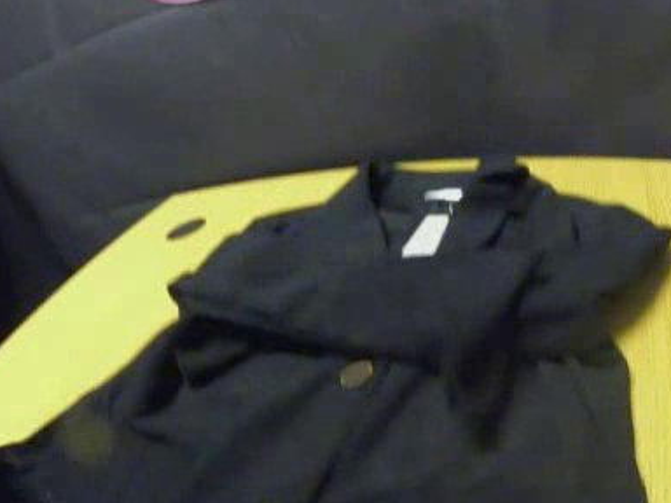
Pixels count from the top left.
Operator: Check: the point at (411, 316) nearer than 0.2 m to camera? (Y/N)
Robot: N
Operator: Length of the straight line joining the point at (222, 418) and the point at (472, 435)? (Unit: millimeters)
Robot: Approximately 150 mm
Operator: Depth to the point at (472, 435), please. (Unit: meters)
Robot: Approximately 0.271 m
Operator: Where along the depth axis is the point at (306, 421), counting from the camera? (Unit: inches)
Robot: Approximately 12.0 in
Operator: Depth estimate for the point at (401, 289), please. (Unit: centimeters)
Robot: Approximately 36.2 cm
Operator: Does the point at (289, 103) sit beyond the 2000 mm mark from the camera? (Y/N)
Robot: N
